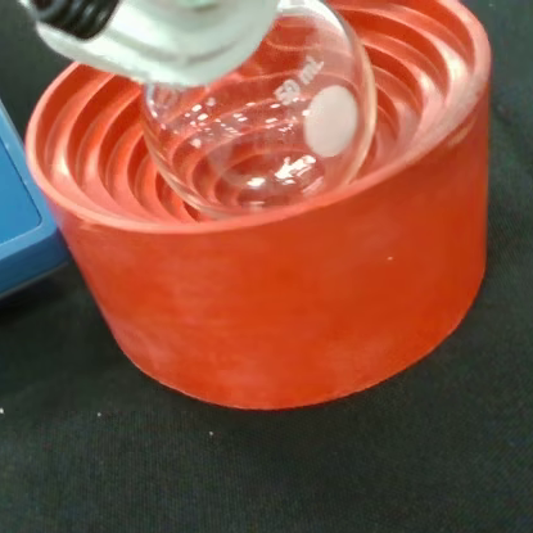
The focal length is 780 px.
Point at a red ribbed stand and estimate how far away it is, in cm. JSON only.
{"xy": [297, 305], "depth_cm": 14.1}
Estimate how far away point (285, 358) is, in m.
0.151
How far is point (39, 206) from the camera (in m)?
0.181
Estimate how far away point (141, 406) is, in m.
0.170
